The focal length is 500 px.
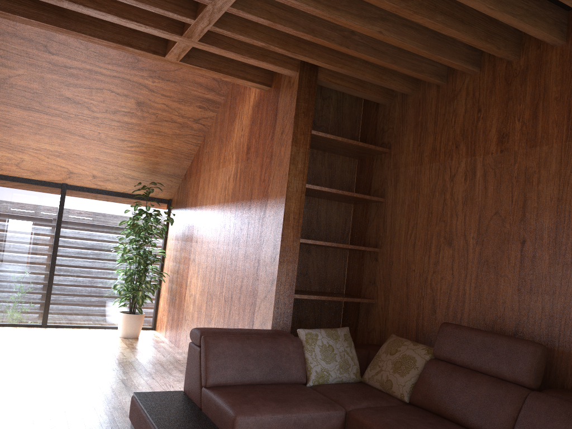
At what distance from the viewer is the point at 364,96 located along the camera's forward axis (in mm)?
3756

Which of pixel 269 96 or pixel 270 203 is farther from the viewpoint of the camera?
pixel 269 96

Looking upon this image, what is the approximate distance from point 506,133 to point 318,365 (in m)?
1.73

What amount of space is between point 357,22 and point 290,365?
1.94 metres

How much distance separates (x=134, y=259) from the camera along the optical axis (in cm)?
509

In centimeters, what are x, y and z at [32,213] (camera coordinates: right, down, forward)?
(-279, -4, 527)

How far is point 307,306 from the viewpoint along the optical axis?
3.87 metres

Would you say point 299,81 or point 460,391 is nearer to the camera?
point 460,391

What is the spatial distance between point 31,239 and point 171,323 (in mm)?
1732

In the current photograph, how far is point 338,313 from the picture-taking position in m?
4.01

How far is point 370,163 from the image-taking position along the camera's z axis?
396cm

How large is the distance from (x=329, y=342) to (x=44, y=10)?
268 cm

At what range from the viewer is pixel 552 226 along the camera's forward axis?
252 cm

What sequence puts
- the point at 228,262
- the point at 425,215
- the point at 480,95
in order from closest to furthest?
1. the point at 480,95
2. the point at 425,215
3. the point at 228,262

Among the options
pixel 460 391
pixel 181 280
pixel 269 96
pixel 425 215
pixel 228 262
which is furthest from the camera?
pixel 181 280

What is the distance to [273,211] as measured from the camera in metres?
3.45

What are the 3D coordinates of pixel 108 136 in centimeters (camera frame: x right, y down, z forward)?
(-183, -80, 490)

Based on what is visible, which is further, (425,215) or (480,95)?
(425,215)

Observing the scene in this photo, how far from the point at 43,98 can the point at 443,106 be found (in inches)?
134

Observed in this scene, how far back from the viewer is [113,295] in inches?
222

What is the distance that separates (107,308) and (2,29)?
307 centimetres

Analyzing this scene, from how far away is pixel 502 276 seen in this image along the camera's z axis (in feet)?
8.99

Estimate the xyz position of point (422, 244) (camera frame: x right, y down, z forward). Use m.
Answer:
(0.86, 0.18, 3.32)
